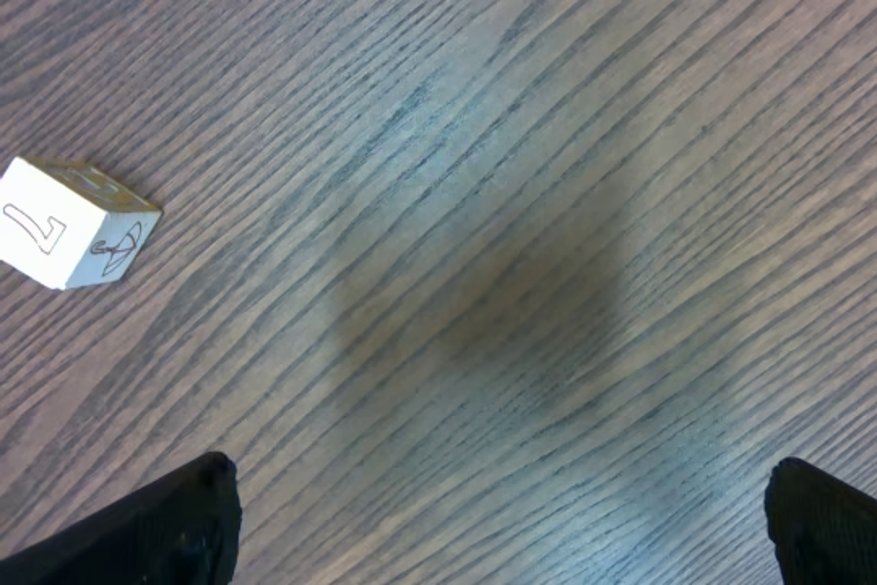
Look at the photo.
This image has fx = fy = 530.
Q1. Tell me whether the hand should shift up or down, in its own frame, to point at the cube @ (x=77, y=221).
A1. Up

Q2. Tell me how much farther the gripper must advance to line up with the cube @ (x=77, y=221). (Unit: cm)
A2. About 8.0 centimeters

